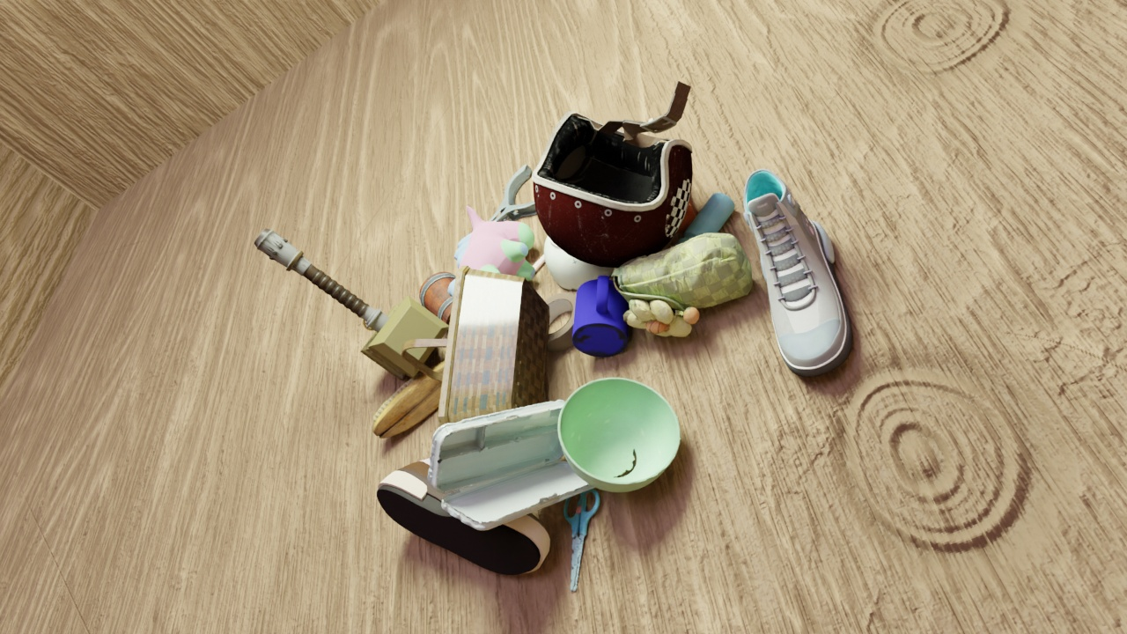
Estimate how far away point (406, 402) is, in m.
1.296
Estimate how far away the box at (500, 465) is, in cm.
100.7
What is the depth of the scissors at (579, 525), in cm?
101.1
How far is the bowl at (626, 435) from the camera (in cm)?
100.5
